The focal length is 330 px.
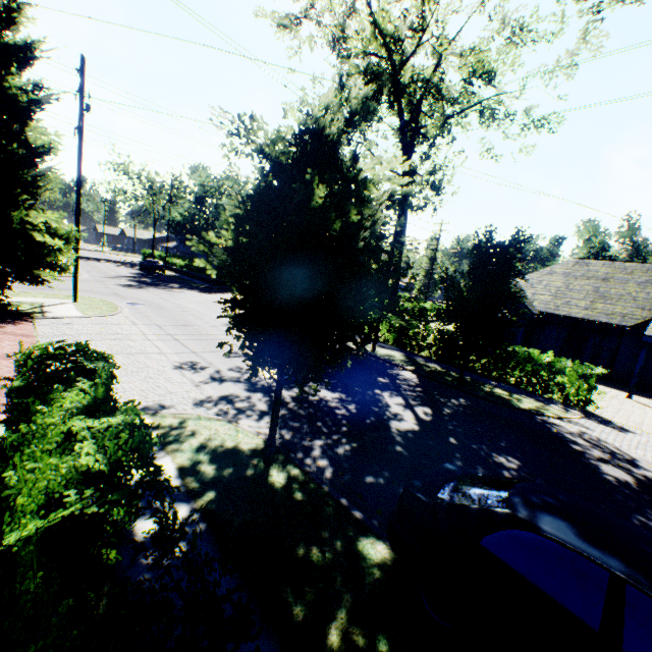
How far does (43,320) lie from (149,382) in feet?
26.9

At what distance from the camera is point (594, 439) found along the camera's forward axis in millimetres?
10148

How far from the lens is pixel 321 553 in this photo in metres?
4.37

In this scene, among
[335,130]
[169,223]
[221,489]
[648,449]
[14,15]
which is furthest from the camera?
[169,223]

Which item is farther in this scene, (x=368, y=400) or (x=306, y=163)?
(x=368, y=400)

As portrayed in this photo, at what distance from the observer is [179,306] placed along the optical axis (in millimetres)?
21500

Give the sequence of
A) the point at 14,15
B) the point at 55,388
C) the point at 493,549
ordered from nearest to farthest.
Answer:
the point at 493,549, the point at 55,388, the point at 14,15

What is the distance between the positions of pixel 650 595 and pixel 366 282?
4039 mm

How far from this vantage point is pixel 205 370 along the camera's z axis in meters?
10.6

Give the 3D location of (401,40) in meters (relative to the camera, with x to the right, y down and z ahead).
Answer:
(3.58, -13.47, 15.37)

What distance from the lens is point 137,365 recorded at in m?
9.99

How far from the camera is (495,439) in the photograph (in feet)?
29.5

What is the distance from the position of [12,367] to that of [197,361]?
4.65 metres

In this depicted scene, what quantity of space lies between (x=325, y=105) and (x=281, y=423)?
6.51m

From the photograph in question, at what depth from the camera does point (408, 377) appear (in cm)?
1373

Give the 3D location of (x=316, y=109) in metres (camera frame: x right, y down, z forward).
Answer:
(-0.13, -2.99, 4.51)

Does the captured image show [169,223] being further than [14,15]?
Yes

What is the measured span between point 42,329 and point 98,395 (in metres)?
11.0

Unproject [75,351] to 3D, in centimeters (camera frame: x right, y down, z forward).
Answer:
(-445, 46, 580)

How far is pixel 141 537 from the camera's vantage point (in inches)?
165

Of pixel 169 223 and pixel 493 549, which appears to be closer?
pixel 493 549

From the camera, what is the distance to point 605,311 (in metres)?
20.5

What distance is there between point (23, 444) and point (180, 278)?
39.5 meters
